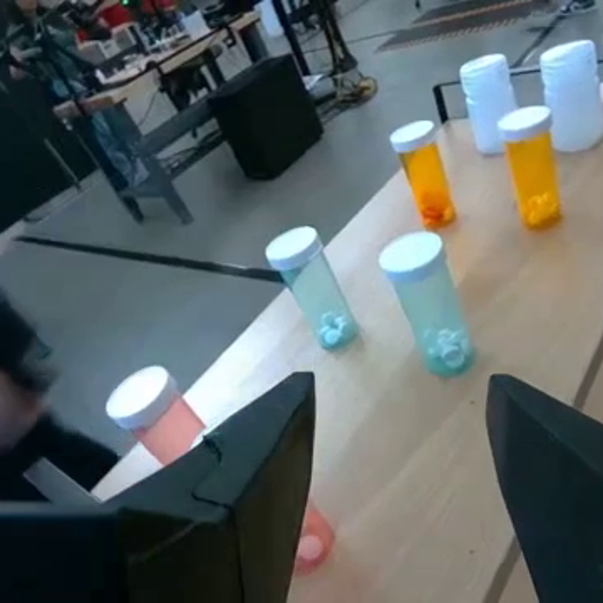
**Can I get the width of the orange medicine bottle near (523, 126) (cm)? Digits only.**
2.4

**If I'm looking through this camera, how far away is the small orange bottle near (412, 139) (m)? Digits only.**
0.305

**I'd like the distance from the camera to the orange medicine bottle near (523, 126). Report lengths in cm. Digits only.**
26.7

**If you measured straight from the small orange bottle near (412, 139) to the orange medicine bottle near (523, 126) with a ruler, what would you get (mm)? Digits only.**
64

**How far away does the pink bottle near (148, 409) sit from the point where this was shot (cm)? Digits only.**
19.8

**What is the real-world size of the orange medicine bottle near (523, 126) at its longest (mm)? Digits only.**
63

